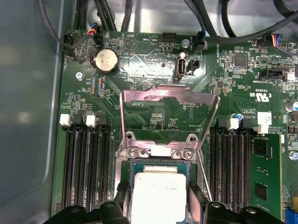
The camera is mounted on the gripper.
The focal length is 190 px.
Prompt: Guess how far the round coin battery near 105,61 is from the lens. Answer in meters.
Response: 0.161

Prompt: From this vantage point, how far off is the green circuit board near 154,56? Answer in meters.
Response: 0.169

Prompt: Please estimate how far the round coin battery near 105,61 lies from the green circuit board near 154,56. Answer in meters.
Response: 0.043

Prompt: Report the depth value at the spot at 142,60. Answer in meters.
Response: 0.168

Prompt: Please compute the straight-line distance between the spot at 188,75 and the spot at 142,60. Answer in meters.
Response: 0.044

Prompt: depth of the spot at 188,75
Answer in meters.
Response: 0.168

